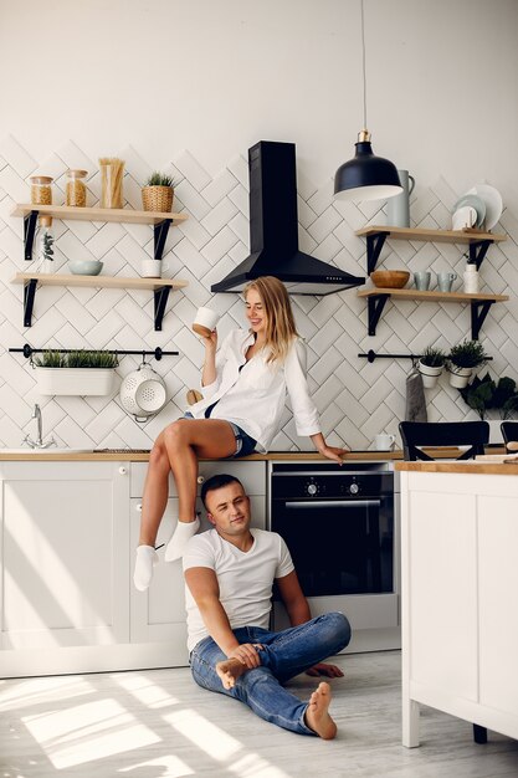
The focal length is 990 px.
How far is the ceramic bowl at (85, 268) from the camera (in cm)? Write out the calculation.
Edge pixels: (68, 268), (102, 268)
Physical span ≈ 14.7 cm
Apparent span = 102 - 68 = 34 px
Distance from the camera = focal length · physical span / apparent span = 990 · 14.7 / 34 = 428.0 cm
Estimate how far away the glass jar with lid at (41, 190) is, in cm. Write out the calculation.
Edge pixels: (41, 175), (41, 205)
Physical span ≈ 12.7 cm
Apparent span = 205 - 175 = 30 px
Distance from the camera = focal length · physical span / apparent span = 990 · 12.7 / 30 = 419.1 cm
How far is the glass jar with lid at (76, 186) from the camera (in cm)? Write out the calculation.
Edge pixels: (76, 169), (76, 207)
Physical span ≈ 16.7 cm
Apparent span = 207 - 169 = 38 px
Distance from the camera = focal length · physical span / apparent span = 990 · 16.7 / 38 = 435.1 cm
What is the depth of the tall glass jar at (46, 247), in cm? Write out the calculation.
Edge pixels: (47, 215), (44, 272)
Physical span ≈ 24.9 cm
Apparent span = √((47 - 44)² + (272 - 215)²) = 57 px
Distance from the camera = focal length · physical span / apparent span = 990 · 24.9 / 57 = 432.5 cm
